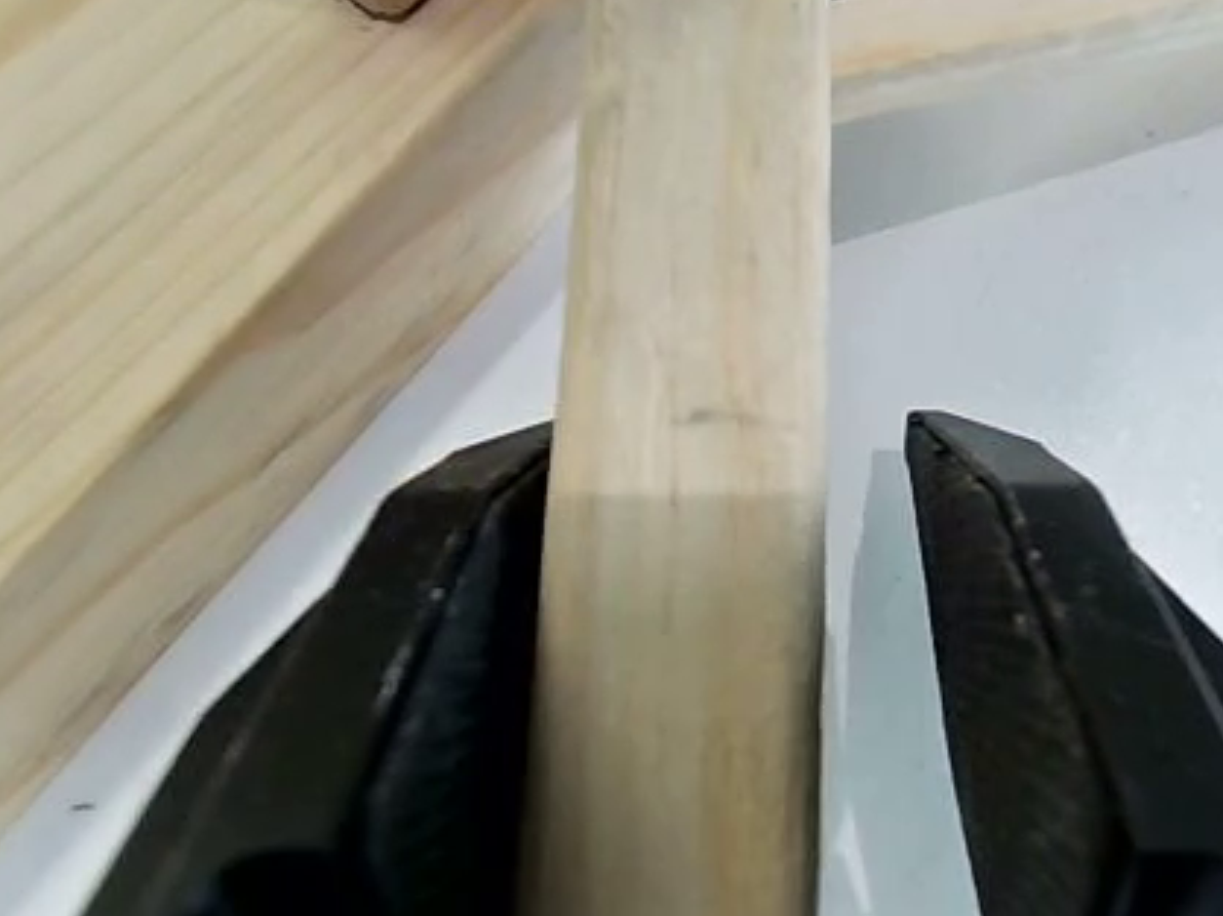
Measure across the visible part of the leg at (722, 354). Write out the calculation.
Physical size ≈ 2.4 cm
Edges: (563, 350), (826, 358)
Apparent size = √((826 - 563)² + (358 - 350)²) = 263 px
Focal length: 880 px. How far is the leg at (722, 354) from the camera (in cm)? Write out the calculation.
Distance from the camera = focal length × physical size / apparent size = 880 × 2.4 / 263 = 8.0 cm
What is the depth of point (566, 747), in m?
0.068
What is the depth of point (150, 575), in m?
0.126
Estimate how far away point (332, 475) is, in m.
0.134
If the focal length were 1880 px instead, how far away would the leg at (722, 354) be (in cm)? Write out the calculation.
Distance from the camera = focal length × physical size / apparent size = 1880 × 2.4 / 263 = 17.2 cm
